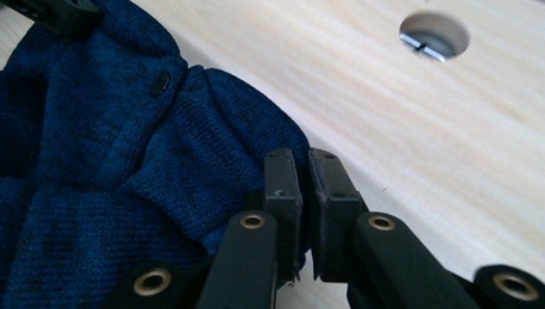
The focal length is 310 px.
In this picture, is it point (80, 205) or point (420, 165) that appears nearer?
point (80, 205)

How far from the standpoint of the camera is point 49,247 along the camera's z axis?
0.263 ft

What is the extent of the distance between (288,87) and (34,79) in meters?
0.14

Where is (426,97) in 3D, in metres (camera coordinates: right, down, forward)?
(0.104, -0.039, 0.207)

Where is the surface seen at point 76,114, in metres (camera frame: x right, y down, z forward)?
(-0.077, -0.016, 0.117)

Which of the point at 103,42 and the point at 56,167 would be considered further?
the point at 103,42

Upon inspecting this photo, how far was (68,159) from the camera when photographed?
106mm

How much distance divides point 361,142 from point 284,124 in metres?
0.10

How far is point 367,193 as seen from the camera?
0.18 meters

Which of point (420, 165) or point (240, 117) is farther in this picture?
point (420, 165)

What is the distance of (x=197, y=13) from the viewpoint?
0.25 meters

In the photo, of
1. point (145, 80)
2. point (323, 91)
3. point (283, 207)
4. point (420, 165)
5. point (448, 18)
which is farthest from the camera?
point (448, 18)

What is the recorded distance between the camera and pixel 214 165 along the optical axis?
4.02 inches

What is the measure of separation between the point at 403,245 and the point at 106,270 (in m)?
0.07

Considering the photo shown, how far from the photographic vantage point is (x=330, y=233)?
0.08 m

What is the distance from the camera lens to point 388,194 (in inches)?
7.06

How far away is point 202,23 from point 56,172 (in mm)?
182

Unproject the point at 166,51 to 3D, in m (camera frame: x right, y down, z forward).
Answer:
(-0.047, -0.045, 0.132)

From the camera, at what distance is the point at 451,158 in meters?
0.19

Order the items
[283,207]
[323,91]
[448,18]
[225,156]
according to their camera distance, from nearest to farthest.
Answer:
[283,207]
[225,156]
[323,91]
[448,18]

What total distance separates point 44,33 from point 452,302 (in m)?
0.19

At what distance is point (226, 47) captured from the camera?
0.23 meters
